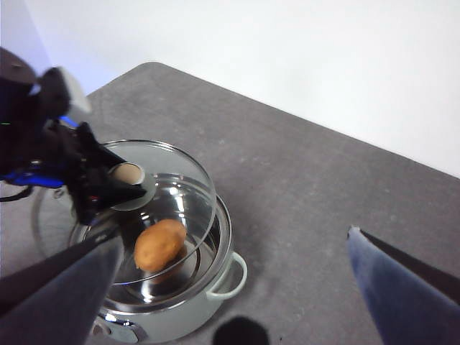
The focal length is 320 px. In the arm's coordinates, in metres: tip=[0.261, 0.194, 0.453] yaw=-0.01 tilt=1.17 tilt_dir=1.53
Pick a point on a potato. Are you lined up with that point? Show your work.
Potato: at (159, 244)
Spot straight below the gripper: below the picture
Offset right in the picture ≈ -0.095 m
Offset up in the picture ≈ 0.204 m
Picture right, in the arm's axes = (cos(yaw), sin(yaw)) = (cos(-0.01), sin(-0.01)) = (1.000, -0.010)
Picture up, in the arm's axes = (-sin(yaw), cos(yaw)) = (0.010, 1.000)
Move = offset right × picture right + offset up × picture up = -0.095 × (1.000, -0.010) + 0.204 × (0.010, 1.000) = (-0.093, 0.205) m
Target = tip + move = (0.261, 0.194) + (-0.093, 0.205) = (0.168, 0.399) m
Distance to move = √((-0.093)² + 0.205²) = 0.225 m
Lined up (within 0.02 m)? 0.225 ≥ 0.02, so no
